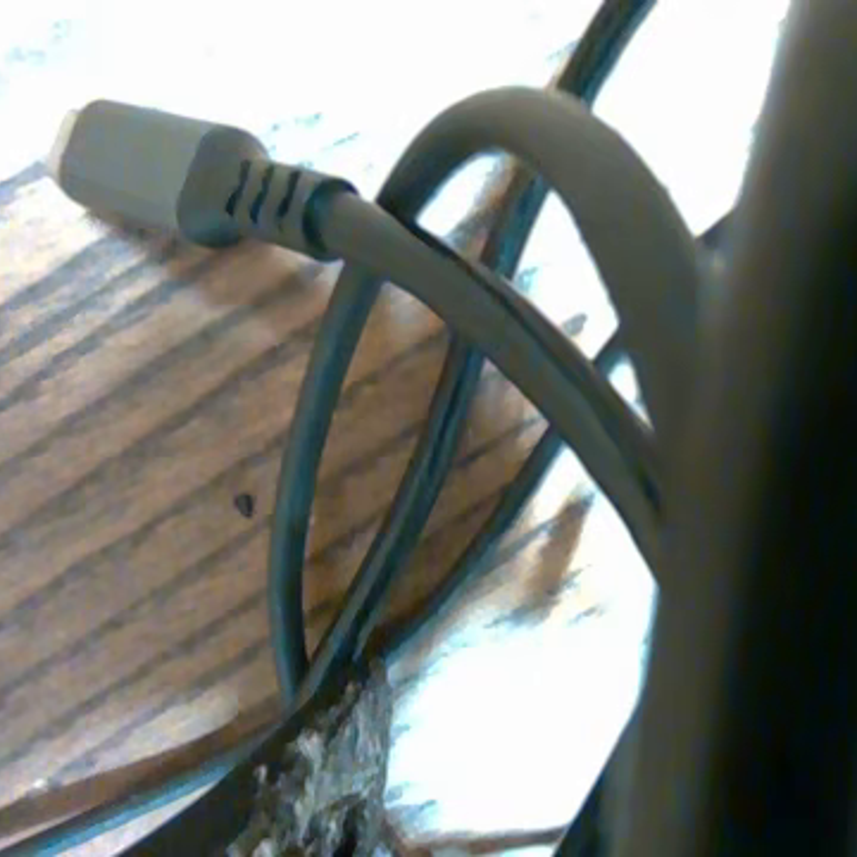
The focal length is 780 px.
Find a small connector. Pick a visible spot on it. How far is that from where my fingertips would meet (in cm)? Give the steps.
Where the fingertips would meet: pixel (536, 703), depth ~ 9.5 cm
Small connector: pixel (165, 170), depth ~ 8.1 cm
Ahead = object depth - fingertip depth = 8.1 - 9.5 = -1.4 cm
Right of the fingertips ~ -3.9 cm
Down from the fingertips ~ -6.1 cm
Straight-line distance = sqrt(ahead**2 + right**2 + down**2) = sqrt((-1.4)**2 + (-3.9)**2 + (-6.1)**2) = 7.4 cm
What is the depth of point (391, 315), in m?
0.097
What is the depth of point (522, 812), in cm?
11.3
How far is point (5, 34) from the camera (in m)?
0.084
